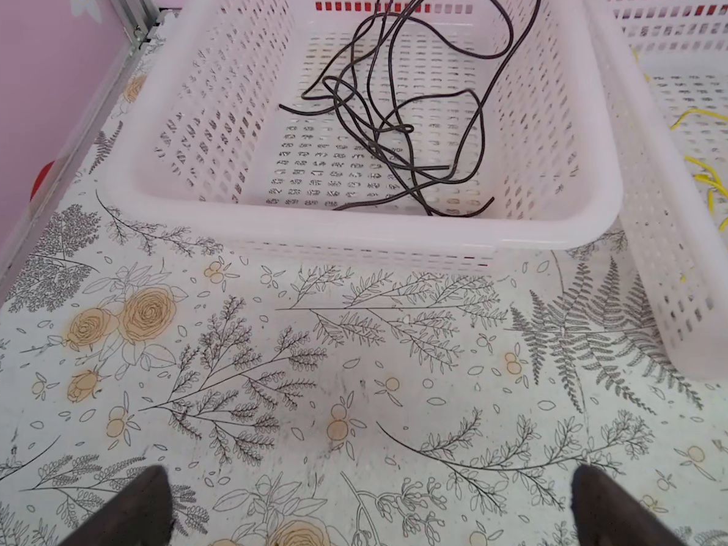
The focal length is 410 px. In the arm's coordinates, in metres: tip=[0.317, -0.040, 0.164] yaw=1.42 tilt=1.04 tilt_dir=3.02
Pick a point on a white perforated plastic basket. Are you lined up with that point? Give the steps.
White perforated plastic basket: pixel (230, 167)
Where the gripper would land if lowered vertically: (386, 519)
Offset right in the image ≈ -0.110 m
Offset up in the image ≈ 0.211 m
Image right, in the arm's axes = (cos(yaw), sin(yaw)) = (cos(1.42), sin(1.42)) = (0.150, 0.989)
Image up, in the arm's axes = (-sin(yaw), cos(yaw)) = (-0.989, 0.150)
Move = offset right × image right + offset up × image up = -0.110 × (0.150, 0.989) + 0.211 × (-0.989, 0.150) = (-0.225, -0.077) m
New position = tip + move = (0.317, -0.040) + (-0.225, -0.077) = (0.092, -0.117) m
Distance to move = √((-0.225)² + (-0.077)²) = 0.238 m
Lined up (within 0.02 m)? 0.238 ≥ 0.02, so no
